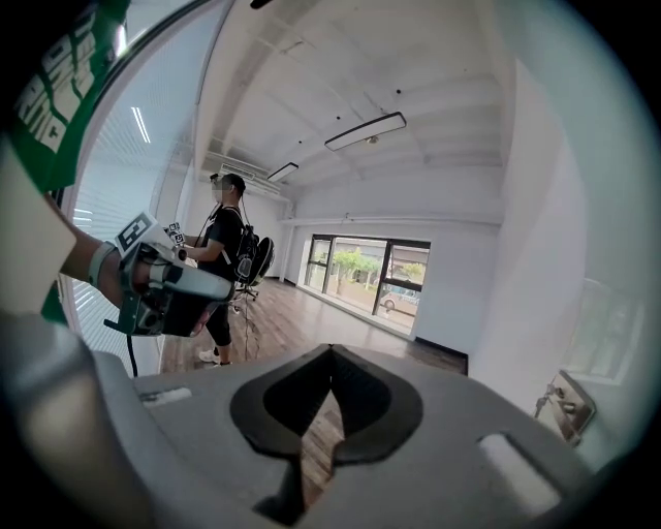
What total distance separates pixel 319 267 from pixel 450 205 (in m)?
3.240

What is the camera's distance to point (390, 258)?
288.6cm

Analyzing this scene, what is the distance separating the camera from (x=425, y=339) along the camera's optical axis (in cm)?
212.8

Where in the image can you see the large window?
(367,274)

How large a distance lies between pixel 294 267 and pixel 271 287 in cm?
99.0

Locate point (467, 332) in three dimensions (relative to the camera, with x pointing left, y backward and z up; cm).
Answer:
(-189.5, -169.7, -93.5)

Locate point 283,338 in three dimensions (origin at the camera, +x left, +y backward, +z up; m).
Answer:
(0.612, -1.822, -0.916)

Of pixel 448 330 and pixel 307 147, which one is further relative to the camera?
pixel 307 147

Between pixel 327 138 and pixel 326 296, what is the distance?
331.0 centimetres

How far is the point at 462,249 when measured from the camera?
1.862 m

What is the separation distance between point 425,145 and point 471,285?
7.137 ft

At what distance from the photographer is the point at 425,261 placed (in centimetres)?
241.7

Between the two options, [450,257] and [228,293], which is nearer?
[228,293]

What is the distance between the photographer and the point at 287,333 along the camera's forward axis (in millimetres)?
1966

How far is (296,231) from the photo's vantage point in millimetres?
4618

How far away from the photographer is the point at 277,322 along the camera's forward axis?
218.8cm

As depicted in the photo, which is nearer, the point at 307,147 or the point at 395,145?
the point at 395,145

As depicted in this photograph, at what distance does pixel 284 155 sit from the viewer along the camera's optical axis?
2895 mm
